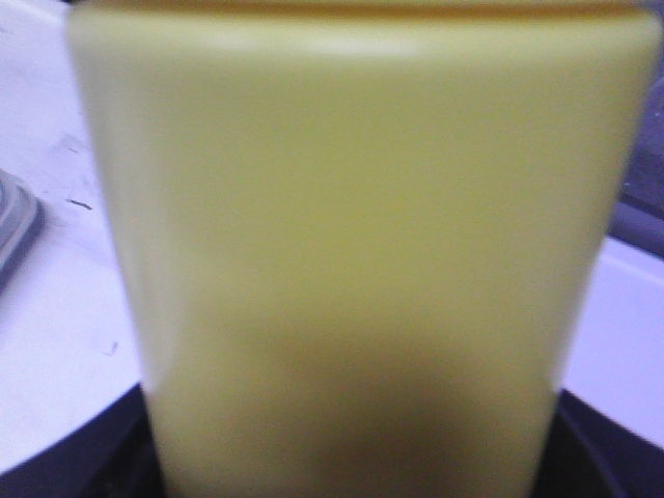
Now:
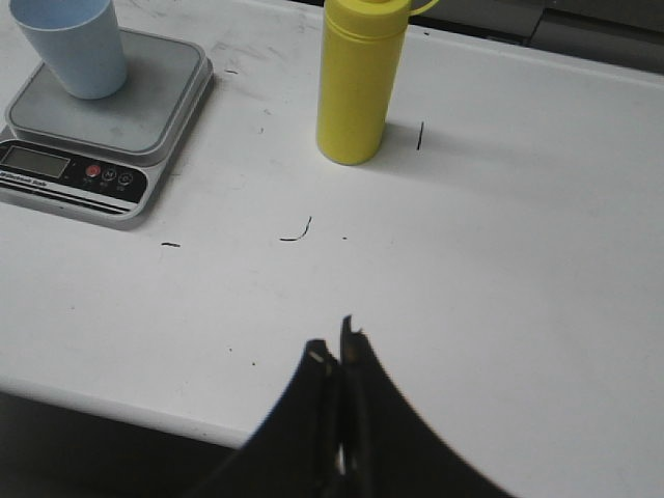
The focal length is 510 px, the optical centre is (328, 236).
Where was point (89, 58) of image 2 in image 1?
out of view
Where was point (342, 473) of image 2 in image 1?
on the gripper
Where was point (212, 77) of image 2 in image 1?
[38, 214]
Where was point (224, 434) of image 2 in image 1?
out of view
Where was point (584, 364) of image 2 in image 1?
out of view
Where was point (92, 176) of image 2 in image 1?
out of view
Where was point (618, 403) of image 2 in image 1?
out of view
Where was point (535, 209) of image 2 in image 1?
out of view
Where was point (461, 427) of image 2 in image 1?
out of view
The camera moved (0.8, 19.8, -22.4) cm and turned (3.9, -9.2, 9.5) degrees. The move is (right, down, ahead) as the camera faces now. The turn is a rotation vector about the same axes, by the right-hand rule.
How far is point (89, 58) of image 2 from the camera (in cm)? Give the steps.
Same point in image 1: out of view, so can't triangulate
Depth ≈ 41.4 cm
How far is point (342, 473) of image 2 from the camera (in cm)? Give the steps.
Same point in image 1: it moves with the camera, so can't triangulate
Depth ≈ 9.7 cm
